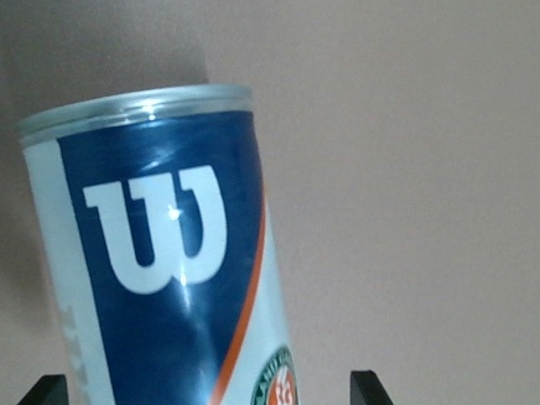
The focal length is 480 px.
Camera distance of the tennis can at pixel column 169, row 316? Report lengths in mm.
approximately 118 mm

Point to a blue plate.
There isn't a blue plate in this view.

